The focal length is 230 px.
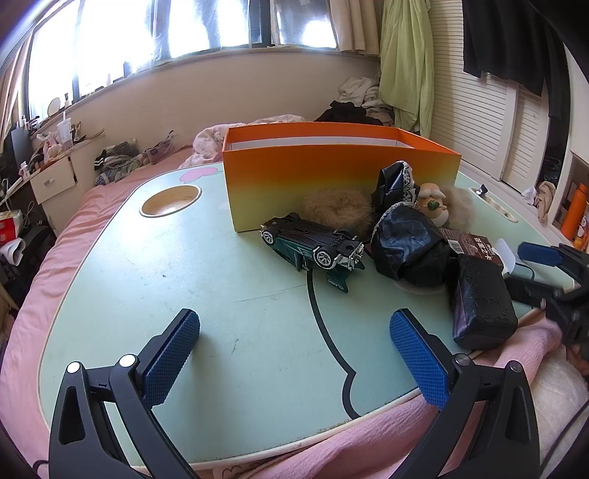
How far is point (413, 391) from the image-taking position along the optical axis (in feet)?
0.269

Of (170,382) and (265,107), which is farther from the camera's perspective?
(265,107)

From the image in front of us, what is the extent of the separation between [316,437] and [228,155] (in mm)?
163

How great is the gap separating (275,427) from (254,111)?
146.1cm

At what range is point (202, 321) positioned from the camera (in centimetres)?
11.6

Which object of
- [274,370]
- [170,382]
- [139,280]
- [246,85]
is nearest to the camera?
[170,382]

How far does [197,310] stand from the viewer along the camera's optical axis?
122 mm

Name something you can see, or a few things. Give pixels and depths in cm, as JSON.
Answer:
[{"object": "upside-down toy car", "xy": [313, 249], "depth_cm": 13.0}, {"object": "mint-green table", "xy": [147, 280], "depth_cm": 13.5}, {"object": "orange box", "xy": [331, 166], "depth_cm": 16.0}]

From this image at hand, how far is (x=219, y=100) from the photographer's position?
1050 mm

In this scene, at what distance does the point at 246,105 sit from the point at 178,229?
4.233 feet

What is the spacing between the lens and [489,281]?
9.9 cm

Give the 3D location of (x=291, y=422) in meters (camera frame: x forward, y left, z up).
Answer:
(0.075, 0.003, -0.071)

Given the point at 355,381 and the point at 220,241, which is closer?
the point at 355,381

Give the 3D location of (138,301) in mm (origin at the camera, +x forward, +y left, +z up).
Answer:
(120, 105, -32)

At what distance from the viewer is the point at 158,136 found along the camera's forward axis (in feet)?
3.361

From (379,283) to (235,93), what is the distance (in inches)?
54.81

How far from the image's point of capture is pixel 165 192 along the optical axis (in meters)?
0.248

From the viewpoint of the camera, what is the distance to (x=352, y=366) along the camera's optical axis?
9.8cm
